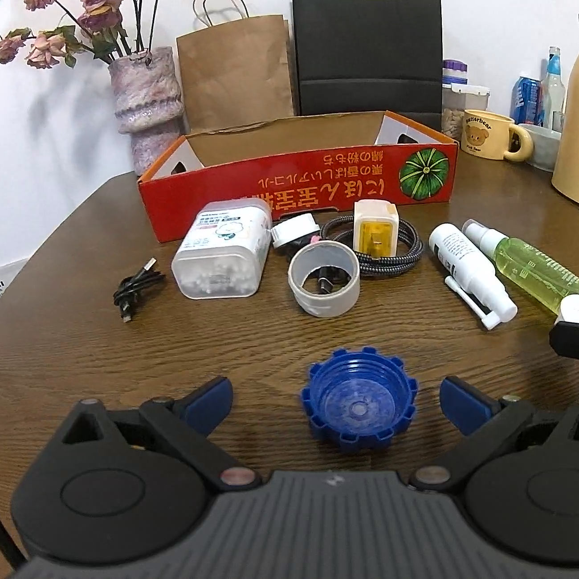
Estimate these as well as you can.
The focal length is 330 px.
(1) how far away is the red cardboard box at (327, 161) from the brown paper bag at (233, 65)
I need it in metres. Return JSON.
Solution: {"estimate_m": 0.386}
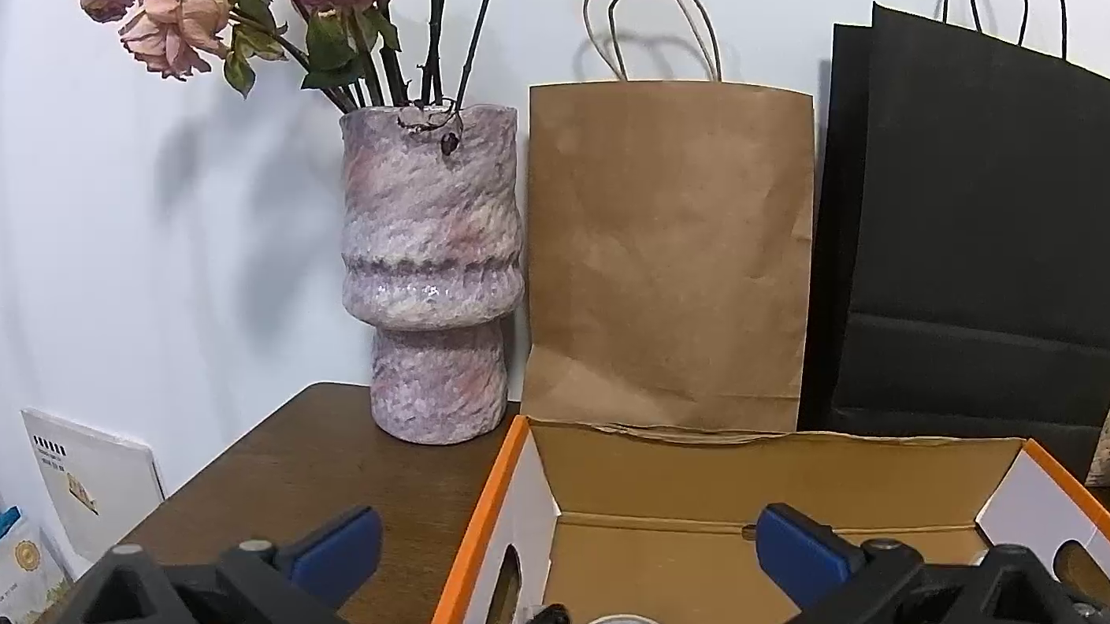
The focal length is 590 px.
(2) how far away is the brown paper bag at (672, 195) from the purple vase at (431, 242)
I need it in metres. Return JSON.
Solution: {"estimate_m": 0.167}
